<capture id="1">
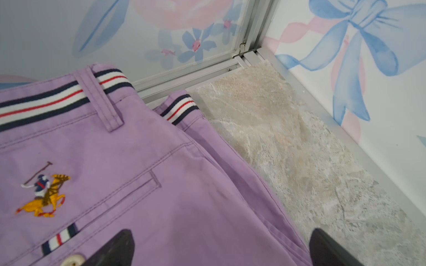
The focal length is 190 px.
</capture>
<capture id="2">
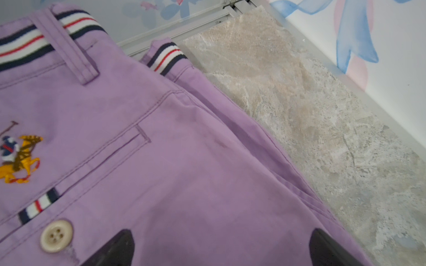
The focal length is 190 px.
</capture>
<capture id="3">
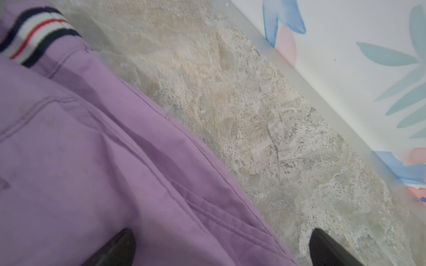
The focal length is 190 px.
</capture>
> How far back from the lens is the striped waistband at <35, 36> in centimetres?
about 11.1 cm
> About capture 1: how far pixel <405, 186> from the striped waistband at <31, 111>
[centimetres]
about 38.7 cm
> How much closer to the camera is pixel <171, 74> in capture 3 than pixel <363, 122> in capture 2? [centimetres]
4.7 cm
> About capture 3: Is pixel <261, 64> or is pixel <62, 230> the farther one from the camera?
pixel <261, 64>
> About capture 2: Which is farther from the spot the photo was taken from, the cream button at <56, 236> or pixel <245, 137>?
pixel <245, 137>
